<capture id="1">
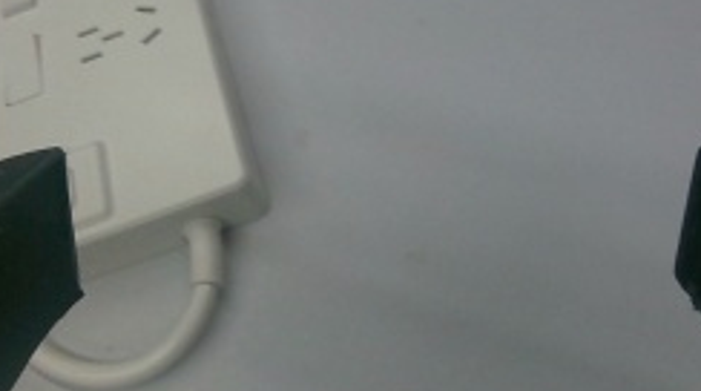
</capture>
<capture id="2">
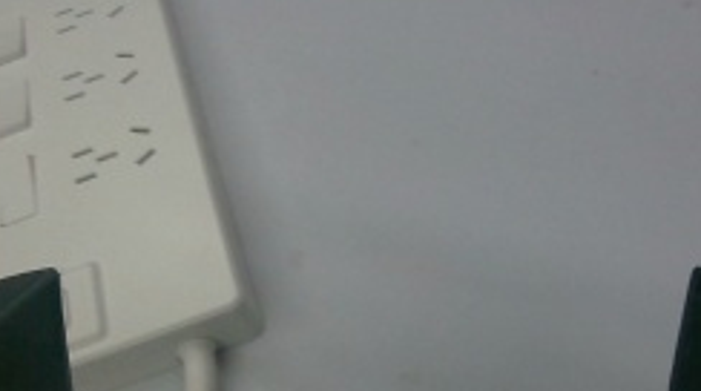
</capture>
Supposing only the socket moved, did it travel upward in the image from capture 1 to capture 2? no
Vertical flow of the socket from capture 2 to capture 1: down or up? up
